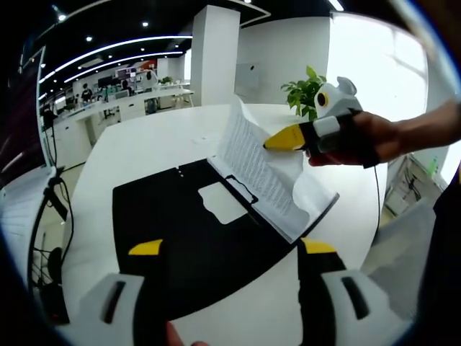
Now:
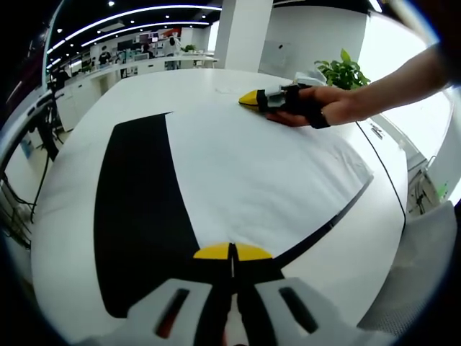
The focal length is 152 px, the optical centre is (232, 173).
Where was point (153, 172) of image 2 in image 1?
[153, 231]
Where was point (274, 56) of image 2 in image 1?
[248, 78]
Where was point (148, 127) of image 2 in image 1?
[141, 191]
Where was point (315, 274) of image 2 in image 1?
[273, 288]
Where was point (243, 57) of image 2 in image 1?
[217, 85]
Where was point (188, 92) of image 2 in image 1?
[168, 146]
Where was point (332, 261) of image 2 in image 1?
[287, 278]
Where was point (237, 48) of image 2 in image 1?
[211, 77]
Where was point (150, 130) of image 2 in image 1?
[143, 194]
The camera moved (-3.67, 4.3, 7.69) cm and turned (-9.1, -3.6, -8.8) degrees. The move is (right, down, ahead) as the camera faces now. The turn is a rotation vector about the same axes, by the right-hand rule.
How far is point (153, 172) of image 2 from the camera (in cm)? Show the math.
Same point in image 1: (153, 231)
Lens distortion: too large to triangulate
Depth by eye ≈ 16.6 cm
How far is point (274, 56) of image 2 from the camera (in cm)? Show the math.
Same point in image 1: (248, 78)
Lens distortion: too large to triangulate
Depth by eye ≈ 247.5 cm
